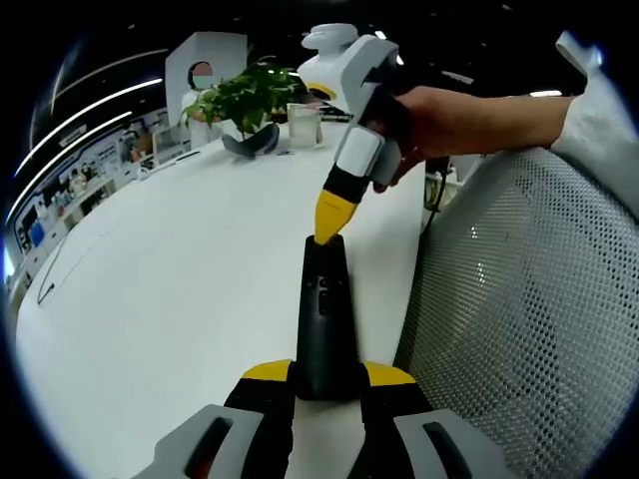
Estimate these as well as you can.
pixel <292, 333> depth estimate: 0.146 metres.
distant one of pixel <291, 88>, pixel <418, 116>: Pixel <291, 88>.
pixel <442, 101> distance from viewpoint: 0.118 metres.
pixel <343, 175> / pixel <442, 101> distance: 0.109 metres.
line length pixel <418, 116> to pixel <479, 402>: 0.200 metres.
